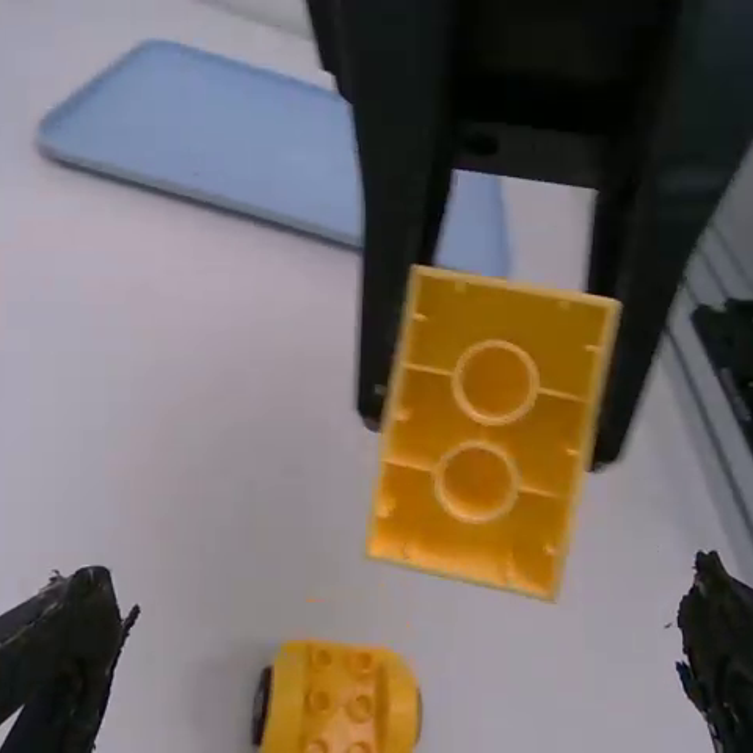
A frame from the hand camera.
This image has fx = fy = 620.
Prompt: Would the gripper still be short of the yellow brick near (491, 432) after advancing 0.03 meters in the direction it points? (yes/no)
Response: no

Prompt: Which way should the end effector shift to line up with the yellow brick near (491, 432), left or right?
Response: right

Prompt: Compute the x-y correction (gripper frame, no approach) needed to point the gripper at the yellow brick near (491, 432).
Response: right by 0.015 meters and up by 0.023 meters

